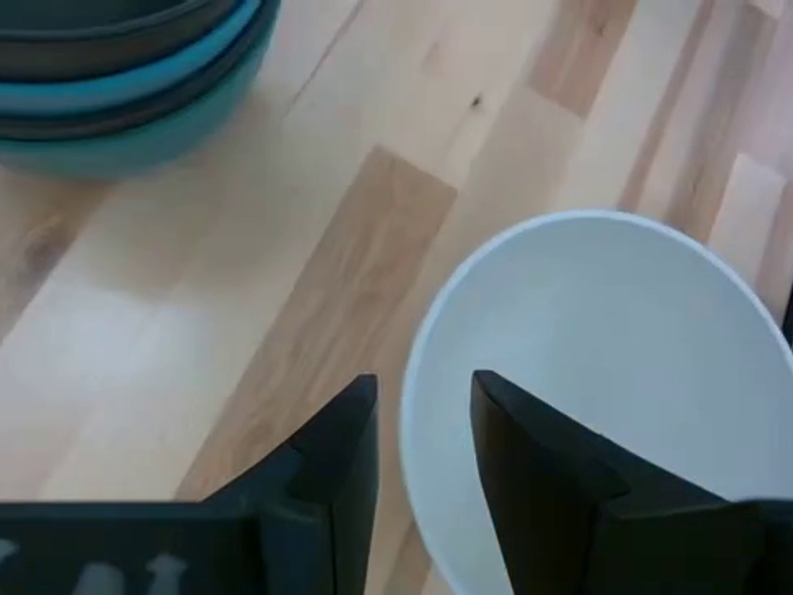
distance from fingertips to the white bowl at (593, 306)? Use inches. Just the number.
5.4
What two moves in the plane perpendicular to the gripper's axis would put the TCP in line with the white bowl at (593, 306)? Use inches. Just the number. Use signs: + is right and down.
3.2, 0.8
